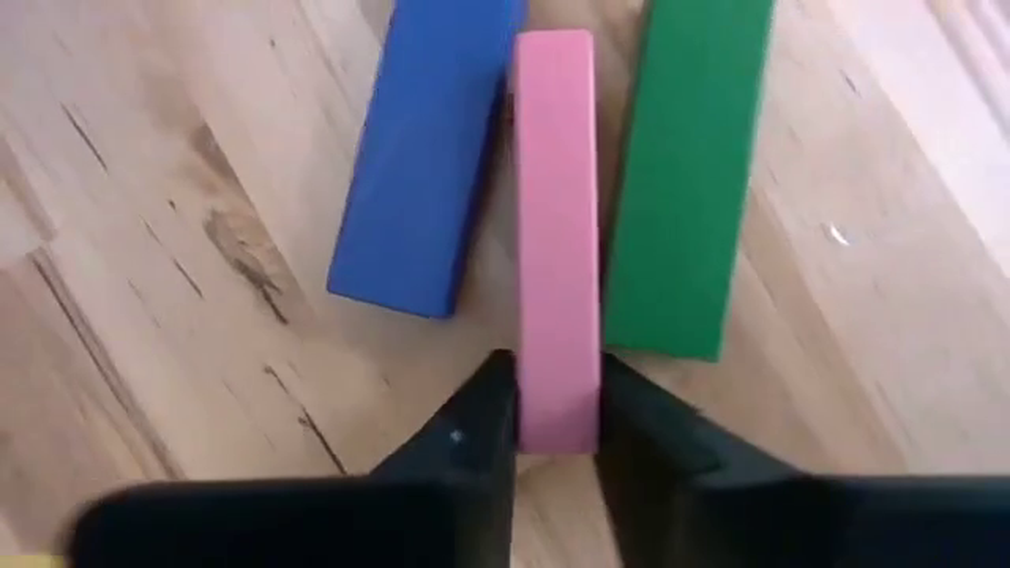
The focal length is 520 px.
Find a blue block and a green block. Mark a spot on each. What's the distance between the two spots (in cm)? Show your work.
Blue block: at (450, 38), depth ≈ 10.0 cm
Green block: at (706, 33), depth ≈ 9.8 cm
Gap across the image ≈ 4.9 cm
Depth gap = 10.0 - 9.8 = 0.2 cm
Distance = √(gap across the image² + depth gap²) = √(4.9² + 0.2²) = 4.9 cm
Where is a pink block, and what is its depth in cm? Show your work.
Pixel: (556, 93)
Opposite edges: (519, 242), (597, 241)
Size in pixels = √((597 - 519)² + (242 - 241)²) = 78 px
True size ≈ 1.4 cm
Distance = focal length · true size / size in pixels = 520 · 1.4 / 78 = 9.3 cm
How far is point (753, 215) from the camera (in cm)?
11.1
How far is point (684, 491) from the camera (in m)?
0.060
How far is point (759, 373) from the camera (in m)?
0.110
